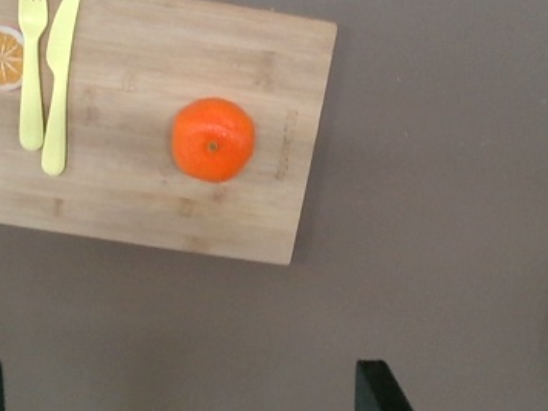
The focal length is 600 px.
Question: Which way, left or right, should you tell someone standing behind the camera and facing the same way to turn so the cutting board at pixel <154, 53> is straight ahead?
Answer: left

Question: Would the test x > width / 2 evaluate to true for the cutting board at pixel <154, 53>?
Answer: no

